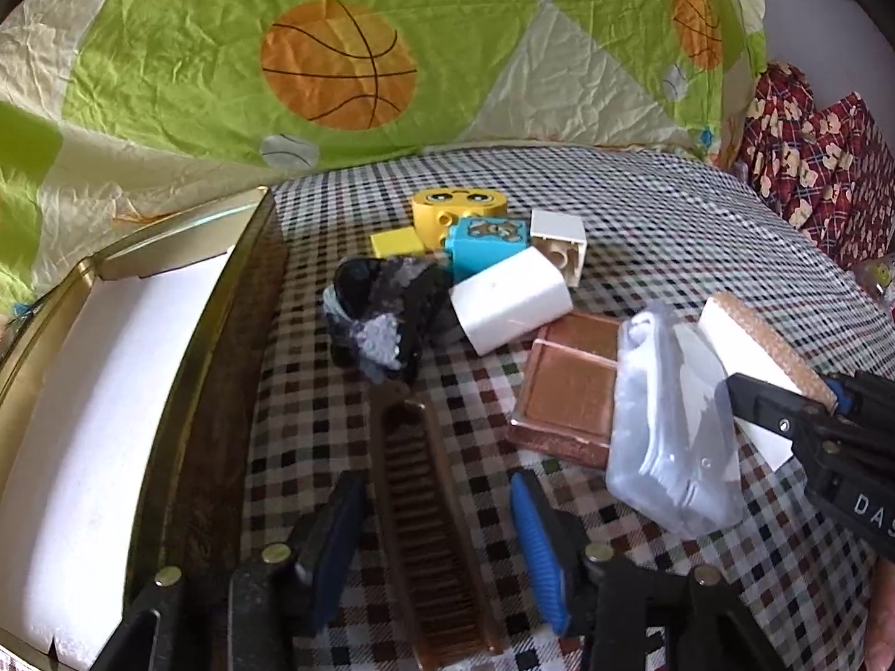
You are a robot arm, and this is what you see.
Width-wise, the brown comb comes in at 0.026 meters.
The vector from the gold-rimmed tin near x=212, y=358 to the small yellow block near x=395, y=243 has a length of 0.111 meters.
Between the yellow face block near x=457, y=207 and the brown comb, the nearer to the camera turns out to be the brown comb.
